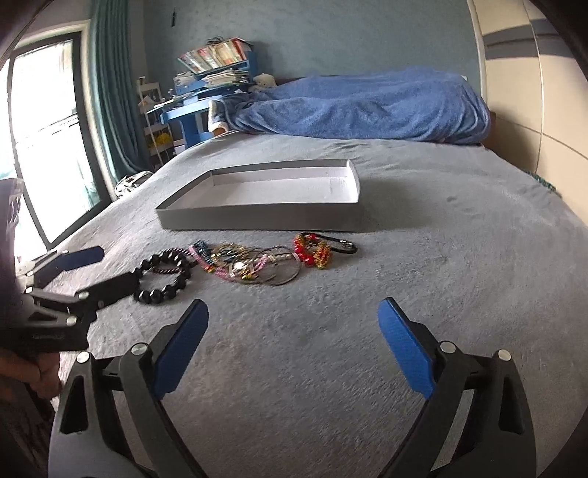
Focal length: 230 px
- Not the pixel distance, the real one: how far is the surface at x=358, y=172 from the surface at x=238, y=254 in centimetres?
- ~32.4 centimetres
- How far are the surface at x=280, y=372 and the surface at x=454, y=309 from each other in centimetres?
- ~14.6 centimetres
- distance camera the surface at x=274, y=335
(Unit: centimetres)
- ~15.5 centimetres
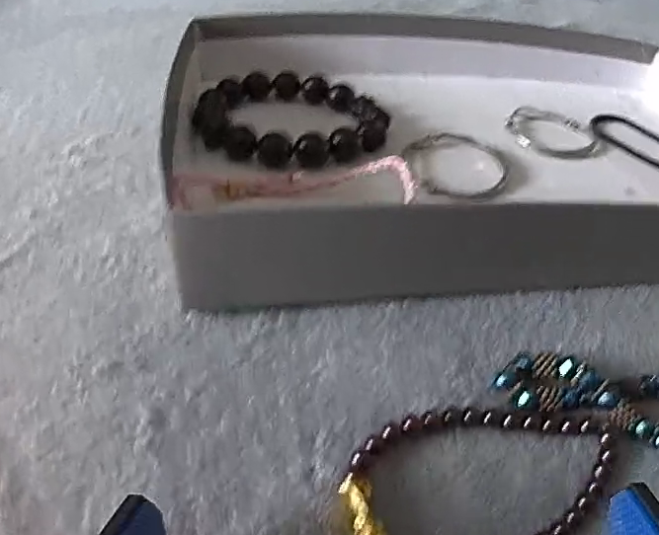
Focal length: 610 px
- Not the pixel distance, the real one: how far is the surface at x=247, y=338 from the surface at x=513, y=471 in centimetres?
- ~8.1 centimetres
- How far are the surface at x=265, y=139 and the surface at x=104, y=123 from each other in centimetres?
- ~9.1 centimetres
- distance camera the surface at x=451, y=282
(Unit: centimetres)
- ~18.1 centimetres
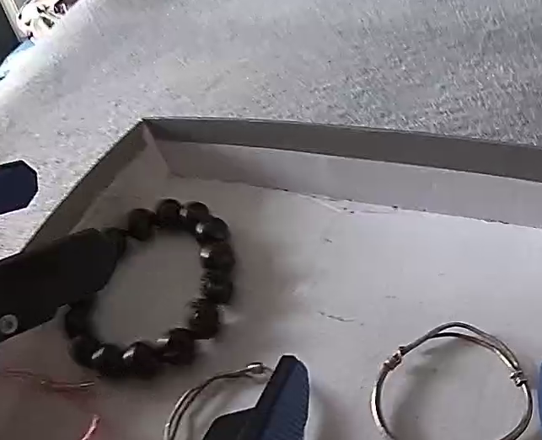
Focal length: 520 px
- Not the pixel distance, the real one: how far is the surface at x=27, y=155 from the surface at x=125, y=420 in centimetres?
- ~23.7 centimetres
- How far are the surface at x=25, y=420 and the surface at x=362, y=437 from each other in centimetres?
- ~14.0 centimetres
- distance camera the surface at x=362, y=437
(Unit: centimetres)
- ~14.4 centimetres
